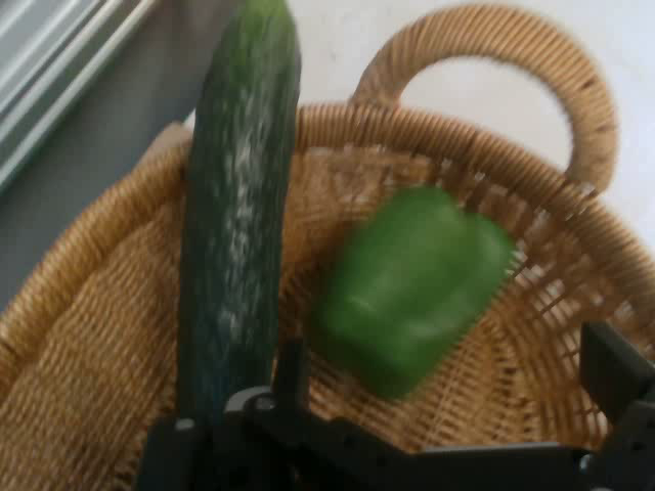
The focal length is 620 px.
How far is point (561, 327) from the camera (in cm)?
28.5
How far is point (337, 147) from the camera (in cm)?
28.9
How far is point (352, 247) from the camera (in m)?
0.27
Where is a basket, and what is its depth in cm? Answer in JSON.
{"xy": [83, 339], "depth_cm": 26.2}
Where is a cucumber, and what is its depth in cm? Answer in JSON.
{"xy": [237, 205], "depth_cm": 22.0}
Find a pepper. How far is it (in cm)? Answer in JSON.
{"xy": [409, 287], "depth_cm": 25.7}
